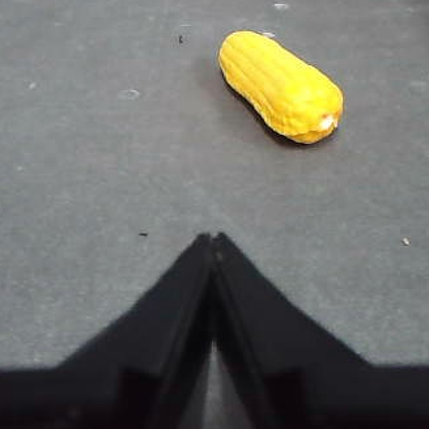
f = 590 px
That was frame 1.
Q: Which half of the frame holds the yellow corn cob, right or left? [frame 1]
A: Right
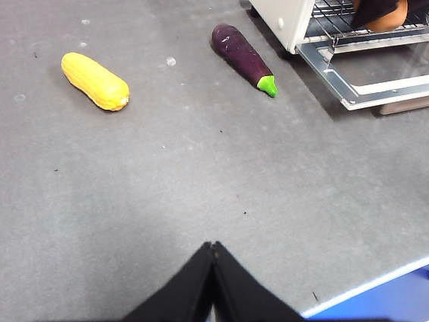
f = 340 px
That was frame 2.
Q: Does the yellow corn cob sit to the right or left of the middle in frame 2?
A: Left
